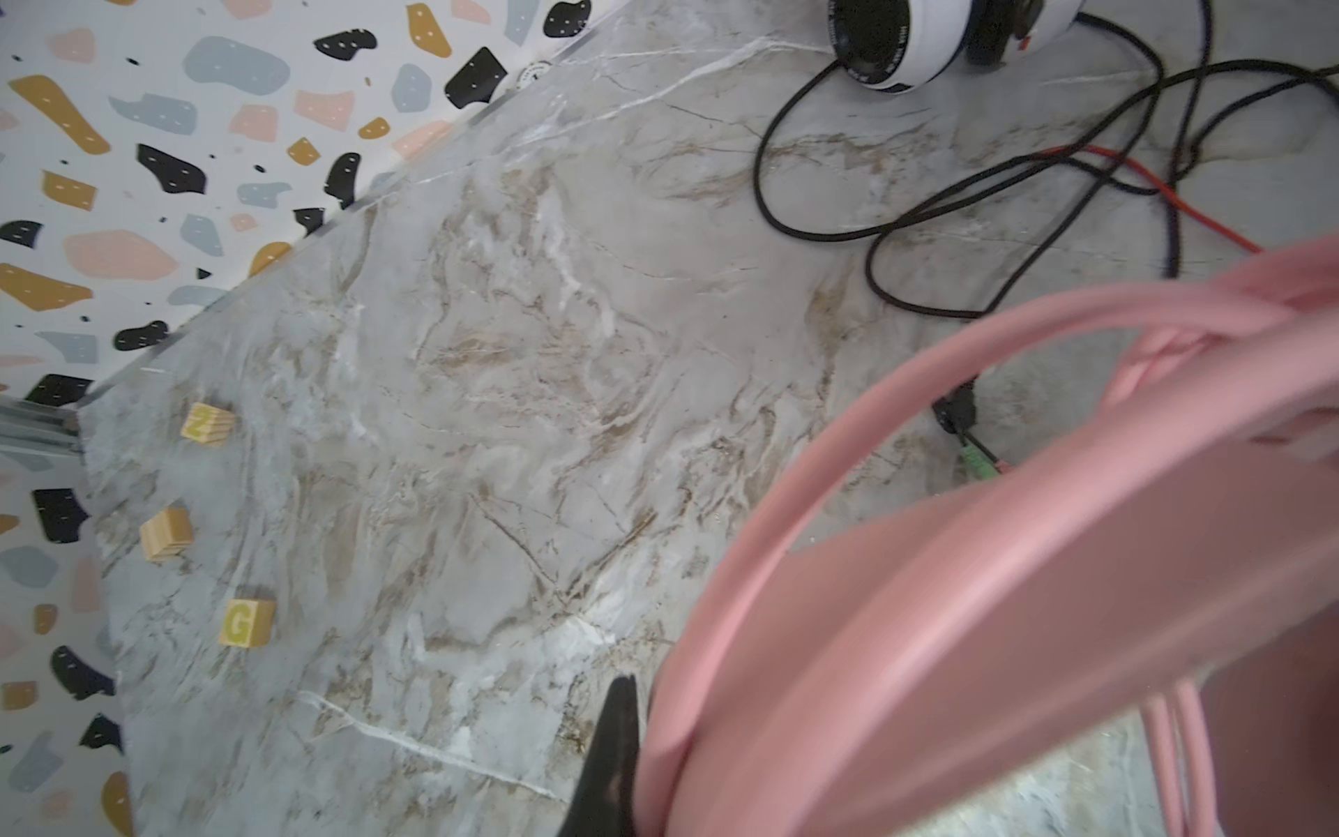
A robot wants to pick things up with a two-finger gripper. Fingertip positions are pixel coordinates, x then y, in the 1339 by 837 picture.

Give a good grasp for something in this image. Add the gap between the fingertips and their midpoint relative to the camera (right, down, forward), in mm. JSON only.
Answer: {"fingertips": [[220, 622], [289, 621]], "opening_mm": 64, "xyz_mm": [-306, 128, 353]}

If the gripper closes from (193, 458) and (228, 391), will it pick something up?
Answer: Yes

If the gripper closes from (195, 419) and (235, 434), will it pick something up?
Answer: Yes

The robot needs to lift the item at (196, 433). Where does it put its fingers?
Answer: [[199, 454], [225, 398]]

